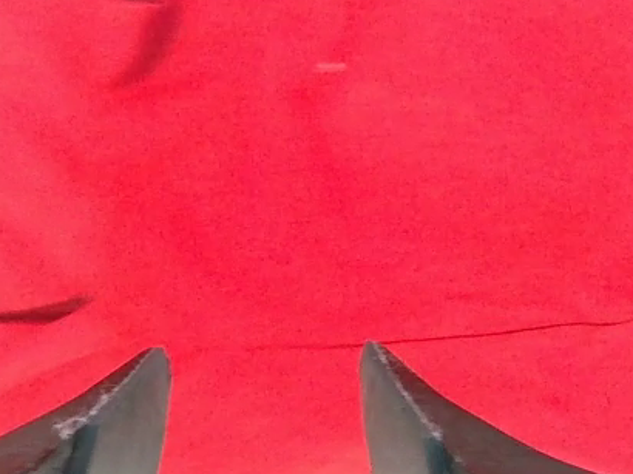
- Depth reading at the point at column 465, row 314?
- Approximately 21.6 centimetres.
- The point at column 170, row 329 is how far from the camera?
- It's roughly 21.8 centimetres from the lens.
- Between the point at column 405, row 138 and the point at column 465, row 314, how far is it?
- Roughly 6.5 centimetres in a straight line.
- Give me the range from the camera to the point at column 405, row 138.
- It's roughly 20.7 centimetres from the lens.
